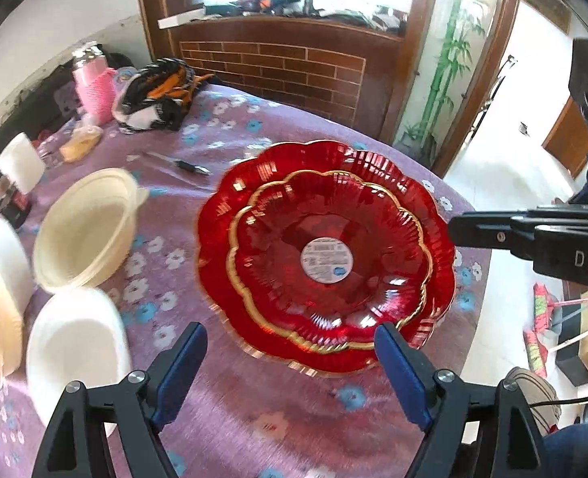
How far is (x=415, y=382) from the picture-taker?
0.221 ft

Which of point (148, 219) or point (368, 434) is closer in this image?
point (368, 434)

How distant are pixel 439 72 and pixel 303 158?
838 millimetres

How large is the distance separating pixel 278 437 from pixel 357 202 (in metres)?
0.210

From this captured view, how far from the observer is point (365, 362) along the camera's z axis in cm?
13.3

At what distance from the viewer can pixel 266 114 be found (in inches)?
12.43

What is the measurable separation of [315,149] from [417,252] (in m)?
0.136

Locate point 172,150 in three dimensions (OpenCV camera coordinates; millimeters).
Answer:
(-163, -122, 293)

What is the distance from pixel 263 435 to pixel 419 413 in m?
0.124

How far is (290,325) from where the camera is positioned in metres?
0.160

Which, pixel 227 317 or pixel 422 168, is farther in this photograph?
pixel 422 168

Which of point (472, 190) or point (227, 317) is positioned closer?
point (227, 317)

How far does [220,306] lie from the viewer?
14.6 cm

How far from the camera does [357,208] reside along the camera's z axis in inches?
9.04

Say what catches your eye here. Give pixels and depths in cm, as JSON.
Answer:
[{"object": "stacked red plates", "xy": [325, 264], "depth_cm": 20.9}]

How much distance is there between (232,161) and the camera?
27.3cm

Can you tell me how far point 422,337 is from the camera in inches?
5.54

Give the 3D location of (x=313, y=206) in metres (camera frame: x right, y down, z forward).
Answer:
(0.019, -0.031, 0.231)
